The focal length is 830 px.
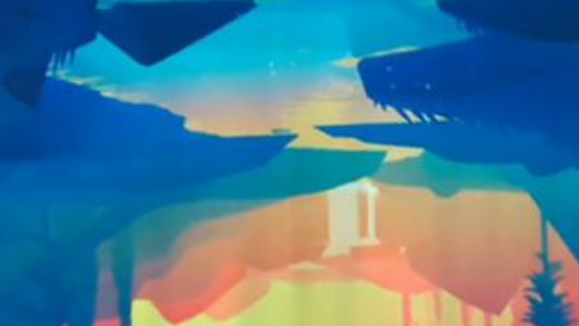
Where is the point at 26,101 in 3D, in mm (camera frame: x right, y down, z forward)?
(-112, -26, 377)

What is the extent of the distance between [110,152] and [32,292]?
69 millimetres

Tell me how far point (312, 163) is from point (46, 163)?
0.12 meters

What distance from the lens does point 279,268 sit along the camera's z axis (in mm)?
351

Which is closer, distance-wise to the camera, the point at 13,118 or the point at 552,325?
the point at 552,325

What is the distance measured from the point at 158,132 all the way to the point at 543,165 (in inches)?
6.43

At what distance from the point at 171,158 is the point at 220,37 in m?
0.06

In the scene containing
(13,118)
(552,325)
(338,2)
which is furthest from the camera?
(13,118)

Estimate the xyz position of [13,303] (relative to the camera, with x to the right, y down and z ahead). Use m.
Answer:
(-0.117, 0.061, 0.373)

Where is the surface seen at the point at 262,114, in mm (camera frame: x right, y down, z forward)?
(-11, -20, 356)

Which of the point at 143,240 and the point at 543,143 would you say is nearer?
the point at 543,143

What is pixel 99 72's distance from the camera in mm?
371

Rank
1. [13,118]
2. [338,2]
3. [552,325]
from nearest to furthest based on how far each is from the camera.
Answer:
[552,325] < [338,2] < [13,118]

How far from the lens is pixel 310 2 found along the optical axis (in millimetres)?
355

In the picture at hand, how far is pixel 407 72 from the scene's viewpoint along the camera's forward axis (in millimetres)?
345

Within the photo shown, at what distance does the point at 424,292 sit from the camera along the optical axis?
33.9 centimetres

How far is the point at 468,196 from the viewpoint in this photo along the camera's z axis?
337 millimetres

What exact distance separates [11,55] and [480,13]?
20.2 centimetres

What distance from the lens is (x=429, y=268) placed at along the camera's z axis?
339mm

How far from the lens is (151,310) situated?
36.1 centimetres

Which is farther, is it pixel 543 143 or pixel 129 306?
pixel 129 306

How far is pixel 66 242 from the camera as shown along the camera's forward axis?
37.0cm

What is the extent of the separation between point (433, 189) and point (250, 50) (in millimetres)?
98
